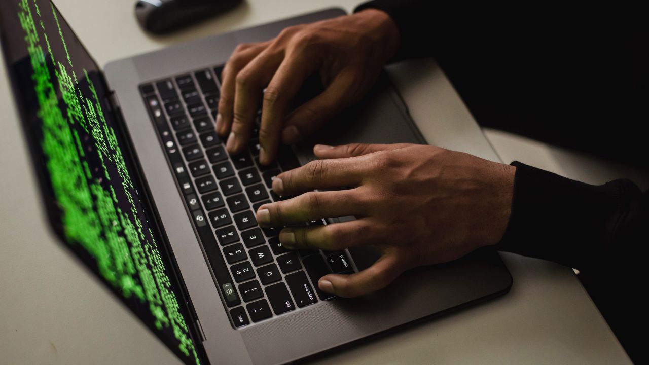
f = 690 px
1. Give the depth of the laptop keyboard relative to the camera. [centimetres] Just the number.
64
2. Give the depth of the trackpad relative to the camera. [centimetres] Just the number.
70
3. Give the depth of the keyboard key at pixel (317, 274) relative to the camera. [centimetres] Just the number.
60
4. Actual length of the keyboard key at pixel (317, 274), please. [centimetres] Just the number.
4
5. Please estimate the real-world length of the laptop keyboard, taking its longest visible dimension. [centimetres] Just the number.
24
